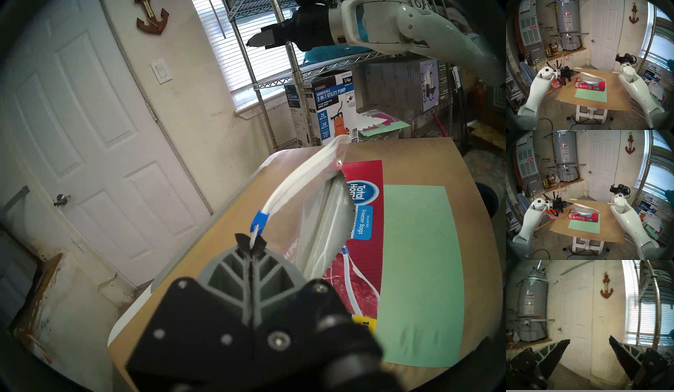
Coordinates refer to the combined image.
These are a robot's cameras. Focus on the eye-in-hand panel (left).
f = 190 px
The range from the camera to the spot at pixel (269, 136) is 119.6 cm.
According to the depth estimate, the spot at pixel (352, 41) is 26.7 cm from the camera.
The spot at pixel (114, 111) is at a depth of 89.5 cm.
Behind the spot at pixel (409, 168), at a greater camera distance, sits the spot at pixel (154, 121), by 64.6 cm.
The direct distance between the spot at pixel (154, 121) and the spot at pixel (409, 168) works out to 110.1 cm.
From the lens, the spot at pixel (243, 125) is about 111.8 cm away.
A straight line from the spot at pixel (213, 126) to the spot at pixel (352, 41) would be 89.6 cm long.
